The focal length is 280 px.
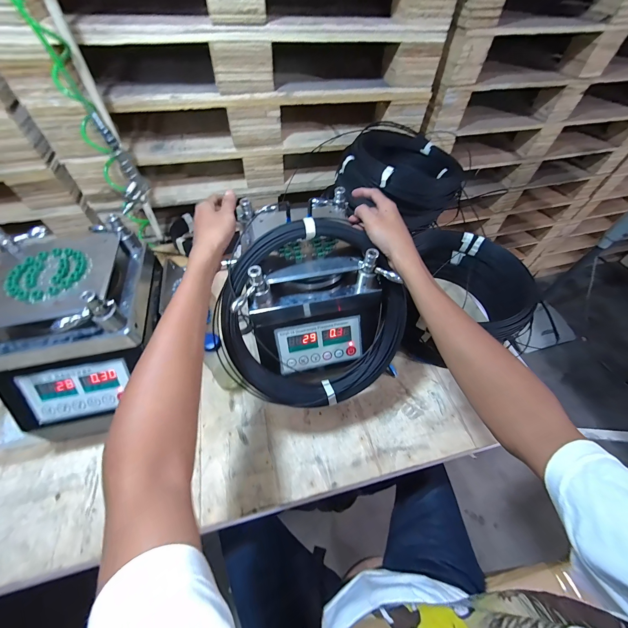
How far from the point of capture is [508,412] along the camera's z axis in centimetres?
31.9

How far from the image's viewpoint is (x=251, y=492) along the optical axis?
490 mm

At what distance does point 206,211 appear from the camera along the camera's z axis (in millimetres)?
413

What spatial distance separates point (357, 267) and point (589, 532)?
0.362m

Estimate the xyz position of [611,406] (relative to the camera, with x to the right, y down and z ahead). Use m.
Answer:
(1.597, 0.496, 1.483)

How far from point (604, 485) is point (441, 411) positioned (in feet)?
1.166

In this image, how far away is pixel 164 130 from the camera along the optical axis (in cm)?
93.3

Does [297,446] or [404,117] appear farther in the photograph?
[404,117]

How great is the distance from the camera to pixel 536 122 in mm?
1010

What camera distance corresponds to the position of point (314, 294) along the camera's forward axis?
17.52 inches

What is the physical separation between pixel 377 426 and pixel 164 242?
83.3 cm

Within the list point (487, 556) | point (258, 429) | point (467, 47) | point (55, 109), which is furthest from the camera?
point (487, 556)

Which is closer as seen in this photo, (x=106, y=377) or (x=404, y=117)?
(x=106, y=377)

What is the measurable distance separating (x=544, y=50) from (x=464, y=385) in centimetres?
131.5

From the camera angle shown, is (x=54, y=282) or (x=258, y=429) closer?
(x=54, y=282)

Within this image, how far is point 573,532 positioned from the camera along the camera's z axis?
24.0 centimetres

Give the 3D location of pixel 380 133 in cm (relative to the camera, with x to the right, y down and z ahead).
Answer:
(20.7, -56.2, 86.2)

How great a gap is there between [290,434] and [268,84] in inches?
33.64

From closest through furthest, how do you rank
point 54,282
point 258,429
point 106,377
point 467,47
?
point 54,282 < point 106,377 < point 258,429 < point 467,47

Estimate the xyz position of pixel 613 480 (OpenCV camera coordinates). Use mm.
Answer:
(253, 140, 233)

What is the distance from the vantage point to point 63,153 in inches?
28.56

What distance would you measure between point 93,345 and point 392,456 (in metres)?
0.544

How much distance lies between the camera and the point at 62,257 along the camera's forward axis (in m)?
0.441
